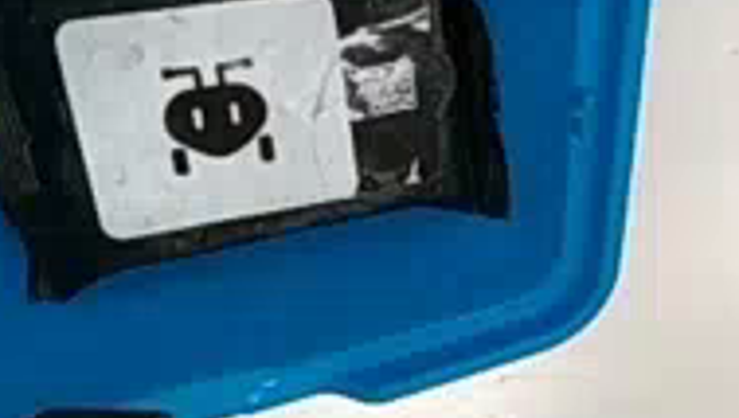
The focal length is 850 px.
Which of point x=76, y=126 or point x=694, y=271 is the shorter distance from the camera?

Point x=76, y=126, it seems.

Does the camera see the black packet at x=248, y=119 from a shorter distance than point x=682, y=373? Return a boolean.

True

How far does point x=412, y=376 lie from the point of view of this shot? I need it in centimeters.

Estimated at 23.0 centimeters.

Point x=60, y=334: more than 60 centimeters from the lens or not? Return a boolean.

False

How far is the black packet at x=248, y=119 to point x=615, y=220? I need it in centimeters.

Around 10.1 centimeters.

